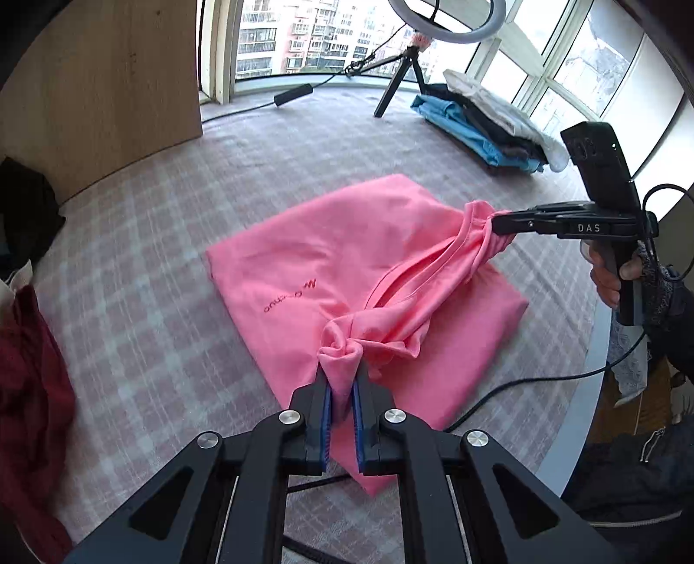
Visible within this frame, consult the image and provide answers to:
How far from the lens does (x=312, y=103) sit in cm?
39.9

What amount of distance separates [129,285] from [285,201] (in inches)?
6.79

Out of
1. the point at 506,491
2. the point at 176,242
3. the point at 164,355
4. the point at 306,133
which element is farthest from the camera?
the point at 306,133

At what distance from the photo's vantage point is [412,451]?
6.2cm

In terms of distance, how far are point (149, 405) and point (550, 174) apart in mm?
1009

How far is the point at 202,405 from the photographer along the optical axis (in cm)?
15.4

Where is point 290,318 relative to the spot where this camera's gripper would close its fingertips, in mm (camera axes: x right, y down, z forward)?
(-31, -20, 28)

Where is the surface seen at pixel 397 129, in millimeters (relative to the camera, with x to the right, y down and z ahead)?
(99, -294, 406)

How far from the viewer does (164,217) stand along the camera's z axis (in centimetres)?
22.0

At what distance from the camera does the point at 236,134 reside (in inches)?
12.13

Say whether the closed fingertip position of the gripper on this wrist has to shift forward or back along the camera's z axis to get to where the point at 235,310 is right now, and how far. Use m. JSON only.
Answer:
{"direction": "forward", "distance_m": 0.038}

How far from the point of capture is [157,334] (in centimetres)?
16.9

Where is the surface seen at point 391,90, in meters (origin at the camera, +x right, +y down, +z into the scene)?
(0.095, -0.387, 0.393)

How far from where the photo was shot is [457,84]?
14.51 inches

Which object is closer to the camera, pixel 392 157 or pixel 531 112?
pixel 392 157

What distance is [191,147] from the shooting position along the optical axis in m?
0.280

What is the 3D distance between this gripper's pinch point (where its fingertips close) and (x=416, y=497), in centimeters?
8.6

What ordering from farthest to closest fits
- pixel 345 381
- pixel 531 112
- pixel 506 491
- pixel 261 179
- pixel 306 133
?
pixel 531 112 → pixel 306 133 → pixel 261 179 → pixel 345 381 → pixel 506 491

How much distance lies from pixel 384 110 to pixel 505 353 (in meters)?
0.450

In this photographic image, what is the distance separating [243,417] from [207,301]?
92 mm

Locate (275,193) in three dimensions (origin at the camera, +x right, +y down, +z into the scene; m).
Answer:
(-0.070, -0.105, 0.261)

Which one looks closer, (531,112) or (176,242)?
(176,242)

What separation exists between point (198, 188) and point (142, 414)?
0.230 metres

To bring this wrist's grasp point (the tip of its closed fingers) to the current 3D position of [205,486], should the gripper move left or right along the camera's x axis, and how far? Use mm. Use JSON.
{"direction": "left", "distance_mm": 34}

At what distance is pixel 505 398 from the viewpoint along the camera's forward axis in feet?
0.645

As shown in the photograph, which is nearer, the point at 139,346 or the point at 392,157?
the point at 139,346

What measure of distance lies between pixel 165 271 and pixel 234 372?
11.1 cm
